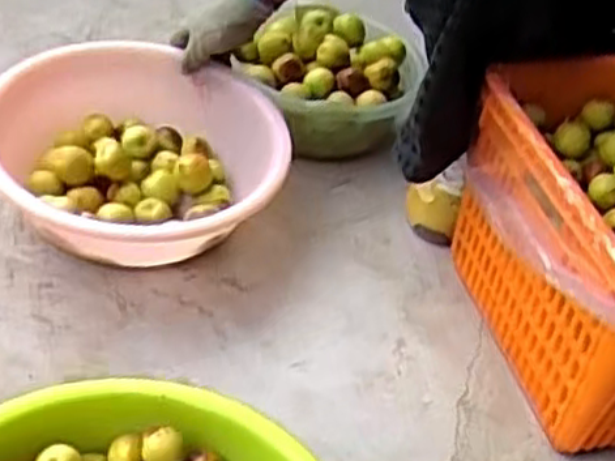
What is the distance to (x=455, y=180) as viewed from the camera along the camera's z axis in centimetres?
118.7

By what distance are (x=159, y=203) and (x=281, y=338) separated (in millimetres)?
225

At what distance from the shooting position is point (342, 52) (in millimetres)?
1275

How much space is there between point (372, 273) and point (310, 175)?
20.2 centimetres

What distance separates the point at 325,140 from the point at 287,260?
0.213 m

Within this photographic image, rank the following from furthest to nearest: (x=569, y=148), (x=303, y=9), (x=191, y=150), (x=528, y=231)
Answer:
(x=303, y=9), (x=191, y=150), (x=569, y=148), (x=528, y=231)

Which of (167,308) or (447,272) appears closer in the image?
(167,308)

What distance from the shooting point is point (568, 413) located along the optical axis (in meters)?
0.925

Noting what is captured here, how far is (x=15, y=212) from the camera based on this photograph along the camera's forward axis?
1.050 meters

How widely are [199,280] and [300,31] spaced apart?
18.10 inches

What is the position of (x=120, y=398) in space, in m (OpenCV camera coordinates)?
(-0.143, 0.129, 0.717)

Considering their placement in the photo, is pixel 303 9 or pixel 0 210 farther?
pixel 303 9

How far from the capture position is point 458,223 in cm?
111.2

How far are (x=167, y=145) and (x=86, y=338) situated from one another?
33.9 cm

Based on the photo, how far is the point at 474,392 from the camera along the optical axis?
1002 mm

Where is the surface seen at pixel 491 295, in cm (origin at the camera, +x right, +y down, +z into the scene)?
(20.9, 7.4, 106.2)

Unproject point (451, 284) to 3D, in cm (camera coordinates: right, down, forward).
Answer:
(17.2, 6.4, 112.2)

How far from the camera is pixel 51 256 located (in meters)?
1.015

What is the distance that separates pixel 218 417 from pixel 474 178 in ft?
1.492

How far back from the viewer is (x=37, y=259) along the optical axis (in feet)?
3.334

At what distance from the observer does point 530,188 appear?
0.926 meters

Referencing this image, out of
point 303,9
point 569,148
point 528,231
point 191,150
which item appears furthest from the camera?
point 303,9

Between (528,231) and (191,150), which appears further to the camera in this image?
(191,150)
